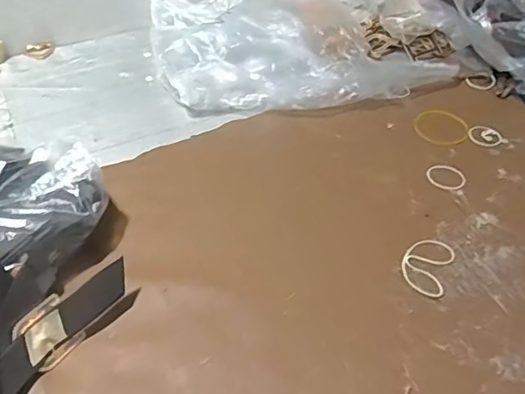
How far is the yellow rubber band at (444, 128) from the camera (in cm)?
67.0
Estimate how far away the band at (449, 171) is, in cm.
59.3
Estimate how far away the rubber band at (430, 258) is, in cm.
49.8
